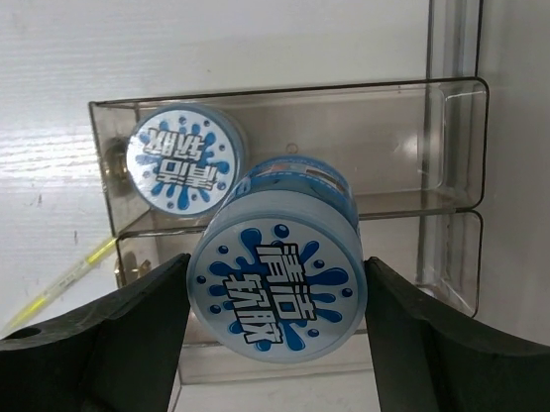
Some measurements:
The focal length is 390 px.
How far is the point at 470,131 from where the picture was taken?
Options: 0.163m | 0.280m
0.280m

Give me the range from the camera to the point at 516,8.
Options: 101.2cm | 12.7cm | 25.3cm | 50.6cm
25.3cm

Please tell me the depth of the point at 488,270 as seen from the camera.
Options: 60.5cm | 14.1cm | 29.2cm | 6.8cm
29.2cm

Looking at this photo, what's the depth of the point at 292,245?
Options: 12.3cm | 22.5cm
12.3cm

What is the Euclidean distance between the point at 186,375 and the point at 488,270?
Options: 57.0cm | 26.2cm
26.2cm

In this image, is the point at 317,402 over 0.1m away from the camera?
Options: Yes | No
Yes

